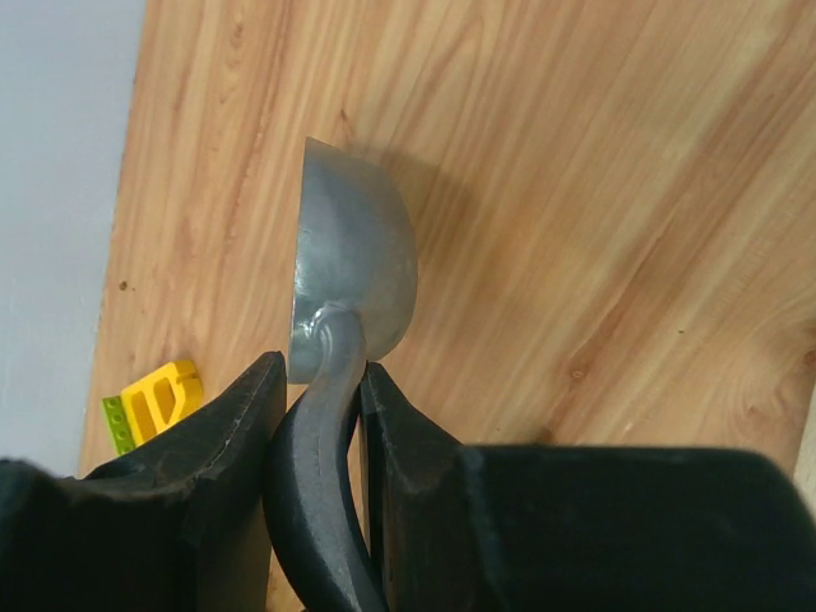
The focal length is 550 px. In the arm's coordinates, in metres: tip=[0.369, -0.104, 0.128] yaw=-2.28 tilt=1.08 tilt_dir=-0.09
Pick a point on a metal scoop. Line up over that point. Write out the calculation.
Metal scoop: pixel (355, 279)
Spot straight below the gripper: (325, 368)
Offset right in the image ≈ -0.004 m
Offset up in the image ≈ 0.024 m
Image right, in the arm's axes = (cos(yaw), sin(yaw)) = (cos(-2.28), sin(-2.28)) = (-0.651, -0.759)
Image up, in the arm's axes = (-sin(yaw), cos(yaw)) = (0.759, -0.651)
Move = offset right × image right + offset up × image up = -0.004 × (-0.651, -0.759) + 0.024 × (0.759, -0.651) = (0.021, -0.013) m
Target = tip + move = (0.369, -0.104) + (0.021, -0.013) = (0.390, -0.117) m
Distance to move = √(0.021² + (-0.013)²) = 0.025 m
Lined up before moving (within 0.02 m)? 0.025 ≥ 0.02, so no
